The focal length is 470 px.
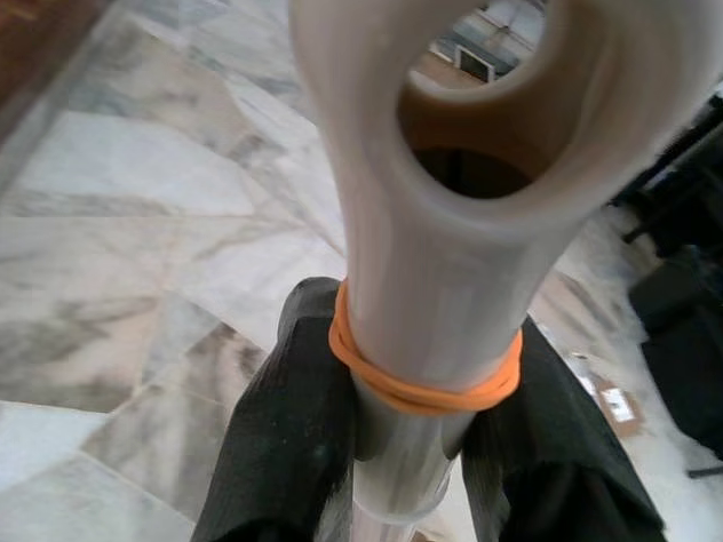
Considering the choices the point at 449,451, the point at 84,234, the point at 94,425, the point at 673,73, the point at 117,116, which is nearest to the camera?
the point at 673,73

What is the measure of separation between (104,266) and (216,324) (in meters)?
0.222

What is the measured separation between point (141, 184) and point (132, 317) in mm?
309

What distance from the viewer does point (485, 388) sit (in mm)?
64

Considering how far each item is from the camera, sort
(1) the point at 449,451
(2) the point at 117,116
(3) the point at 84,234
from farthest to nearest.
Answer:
1. (2) the point at 117,116
2. (3) the point at 84,234
3. (1) the point at 449,451

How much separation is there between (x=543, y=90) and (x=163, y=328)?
858 mm

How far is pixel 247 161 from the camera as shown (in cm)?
117.3

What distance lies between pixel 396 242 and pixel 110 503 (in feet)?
2.470

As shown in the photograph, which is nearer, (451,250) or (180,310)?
(451,250)

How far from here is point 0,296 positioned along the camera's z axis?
2.450ft

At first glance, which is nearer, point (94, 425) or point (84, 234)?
point (94, 425)

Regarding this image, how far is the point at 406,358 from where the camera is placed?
61 mm

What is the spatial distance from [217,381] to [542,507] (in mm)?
814

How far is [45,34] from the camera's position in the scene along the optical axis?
851mm

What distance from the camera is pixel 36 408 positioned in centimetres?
66.8

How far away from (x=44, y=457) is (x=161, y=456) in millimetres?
150

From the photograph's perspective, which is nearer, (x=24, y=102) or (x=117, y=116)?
(x=24, y=102)

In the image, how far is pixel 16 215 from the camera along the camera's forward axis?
822mm

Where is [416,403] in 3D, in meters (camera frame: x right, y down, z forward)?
(0.007, 0.018, 0.062)

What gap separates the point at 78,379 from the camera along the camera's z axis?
0.719 m

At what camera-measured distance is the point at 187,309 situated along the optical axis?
0.863 m

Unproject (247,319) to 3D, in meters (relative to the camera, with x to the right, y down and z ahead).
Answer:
(-0.221, 0.095, 0.910)

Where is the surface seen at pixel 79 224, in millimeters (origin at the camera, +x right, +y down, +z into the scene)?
(-520, -86, 860)
